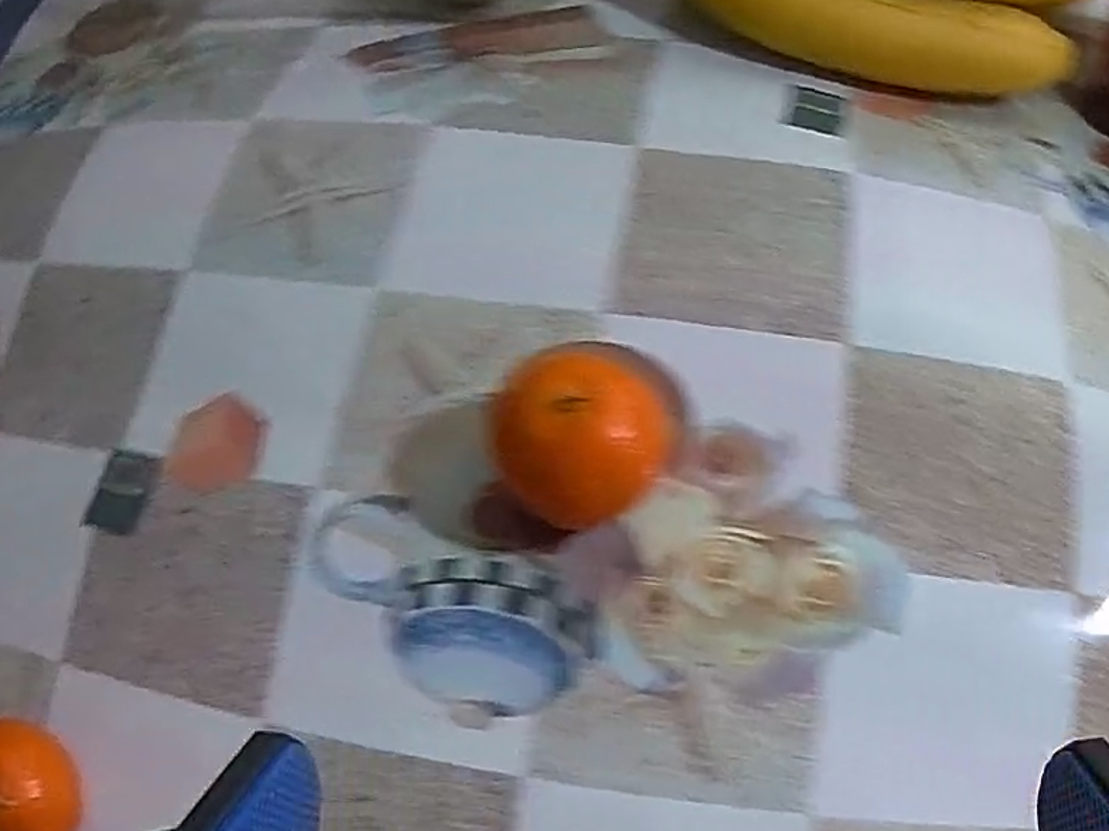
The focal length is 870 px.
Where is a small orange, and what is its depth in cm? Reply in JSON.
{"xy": [582, 424], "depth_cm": 18.6}
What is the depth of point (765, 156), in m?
0.254
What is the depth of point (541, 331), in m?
0.230
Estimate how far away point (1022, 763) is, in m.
0.193
